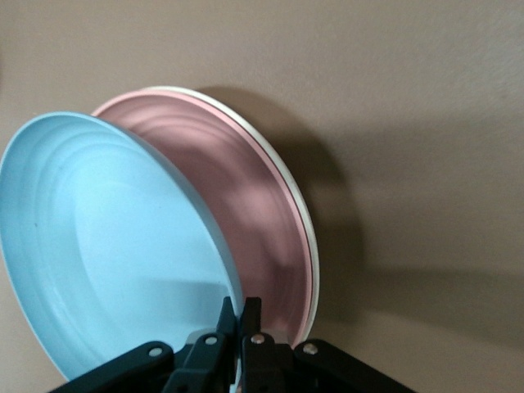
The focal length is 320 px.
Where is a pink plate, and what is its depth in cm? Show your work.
Position in the image: (246, 186)
Edge pixels: (149, 88), (317, 300)
Apparent span = √((317 - 149)² + (300 - 88)²) = 270 px
Real span ≈ 15.6 cm
Distance from the camera = focal length · real span / apparent span = 320 · 15.6 / 270 = 18.5 cm
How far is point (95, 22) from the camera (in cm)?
23.4
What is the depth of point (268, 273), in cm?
18.5
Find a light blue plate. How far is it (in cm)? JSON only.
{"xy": [119, 261], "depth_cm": 20.4}
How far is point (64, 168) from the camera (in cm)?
18.9
